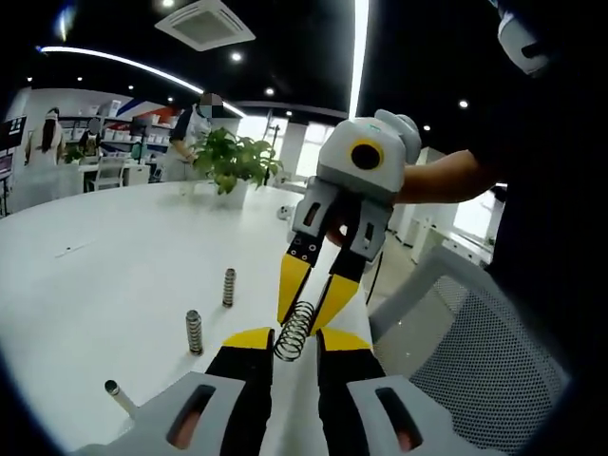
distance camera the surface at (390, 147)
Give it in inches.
5.2
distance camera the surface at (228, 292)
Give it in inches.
10.1
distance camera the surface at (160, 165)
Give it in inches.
135.9
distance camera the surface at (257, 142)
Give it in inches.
30.7
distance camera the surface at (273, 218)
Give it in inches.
31.2
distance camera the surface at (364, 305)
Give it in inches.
13.3
